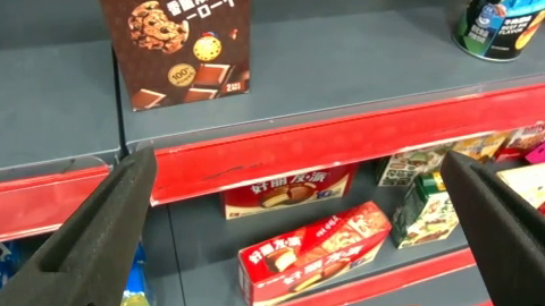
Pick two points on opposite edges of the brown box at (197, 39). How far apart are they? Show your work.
Real size ≈ 9.4 cm
Edges: (112, 39), (249, 39)
Apparent size = 249 - 112 = 137 px
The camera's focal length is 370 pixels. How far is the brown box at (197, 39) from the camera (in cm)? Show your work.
Depth = focal length * real size / apparent size = 370 * 9.4 / 137 = 25.4 cm
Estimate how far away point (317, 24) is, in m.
0.38
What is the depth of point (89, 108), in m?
0.28
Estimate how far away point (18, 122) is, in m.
0.27
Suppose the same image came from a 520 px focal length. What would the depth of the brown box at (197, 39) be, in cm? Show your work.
Depth = focal length * real size / apparent size = 520 * 9.4 / 137 = 35.7 cm
